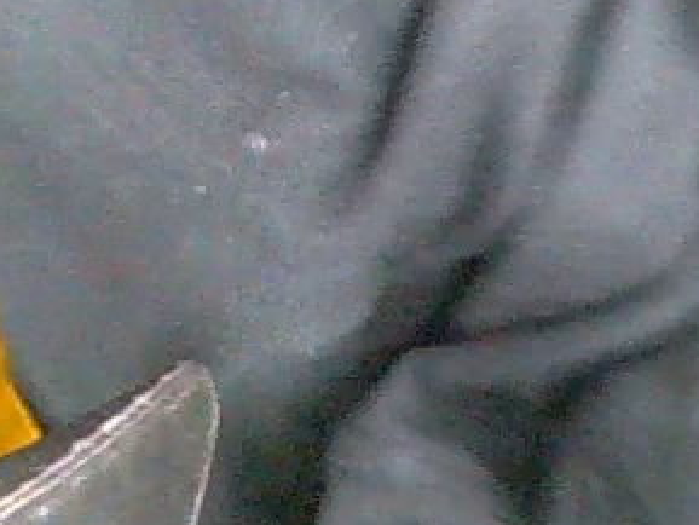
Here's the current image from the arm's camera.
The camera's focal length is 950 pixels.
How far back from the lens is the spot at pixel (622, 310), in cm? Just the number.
15.3
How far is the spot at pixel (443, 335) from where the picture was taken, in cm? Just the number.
15.9
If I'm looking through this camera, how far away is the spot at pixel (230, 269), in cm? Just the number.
14.8
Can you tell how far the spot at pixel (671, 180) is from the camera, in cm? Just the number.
14.0
